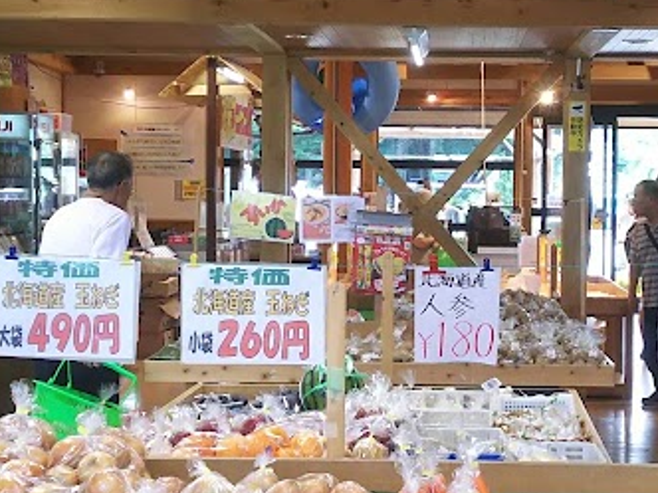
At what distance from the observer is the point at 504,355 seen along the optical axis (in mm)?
7196

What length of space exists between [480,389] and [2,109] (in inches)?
243

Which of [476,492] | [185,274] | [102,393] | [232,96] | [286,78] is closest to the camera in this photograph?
[476,492]

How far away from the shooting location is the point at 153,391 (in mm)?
6031

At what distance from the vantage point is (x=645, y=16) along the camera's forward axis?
328 inches

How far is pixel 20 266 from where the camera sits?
4.11 metres

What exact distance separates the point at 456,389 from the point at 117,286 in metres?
2.55

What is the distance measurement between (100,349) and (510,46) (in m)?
6.80

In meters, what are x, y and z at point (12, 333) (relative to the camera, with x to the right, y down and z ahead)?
(-0.88, 0.24, 4.09)

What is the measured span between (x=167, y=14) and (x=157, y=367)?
2.78 m

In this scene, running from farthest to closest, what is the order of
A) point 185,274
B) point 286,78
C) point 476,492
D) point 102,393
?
point 286,78
point 102,393
point 185,274
point 476,492

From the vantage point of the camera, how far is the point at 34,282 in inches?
161

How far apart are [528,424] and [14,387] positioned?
5.99ft

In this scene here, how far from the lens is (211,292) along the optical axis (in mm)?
4083

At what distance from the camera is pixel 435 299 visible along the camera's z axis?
5275mm

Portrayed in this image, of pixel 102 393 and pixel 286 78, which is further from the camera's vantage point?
pixel 286 78

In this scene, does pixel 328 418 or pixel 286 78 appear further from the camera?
pixel 286 78

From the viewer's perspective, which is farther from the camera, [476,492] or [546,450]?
[546,450]

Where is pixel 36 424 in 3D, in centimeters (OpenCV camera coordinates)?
(-79, 48, 395)

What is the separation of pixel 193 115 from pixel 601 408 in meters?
7.67

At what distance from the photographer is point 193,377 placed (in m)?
6.05

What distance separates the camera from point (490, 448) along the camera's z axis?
469 cm

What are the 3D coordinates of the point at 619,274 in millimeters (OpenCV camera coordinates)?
(4147, 398, 21376)
